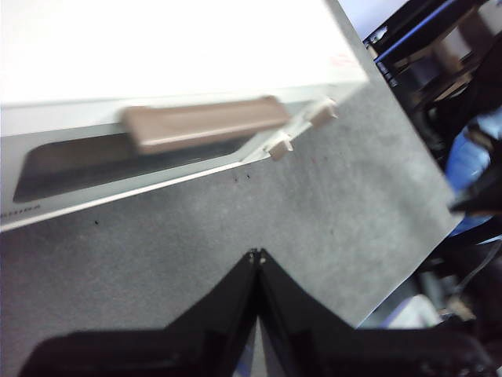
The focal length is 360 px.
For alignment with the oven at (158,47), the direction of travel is left.
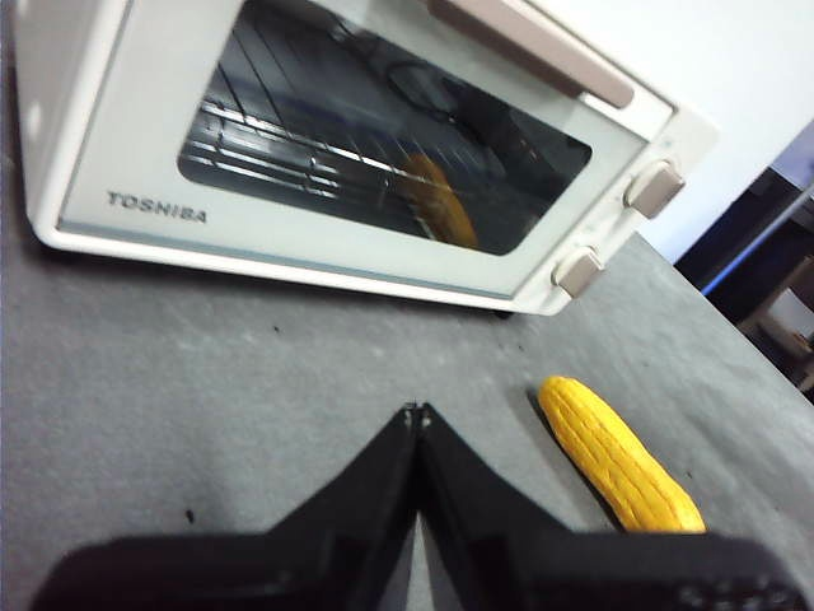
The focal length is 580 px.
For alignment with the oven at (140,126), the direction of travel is left.
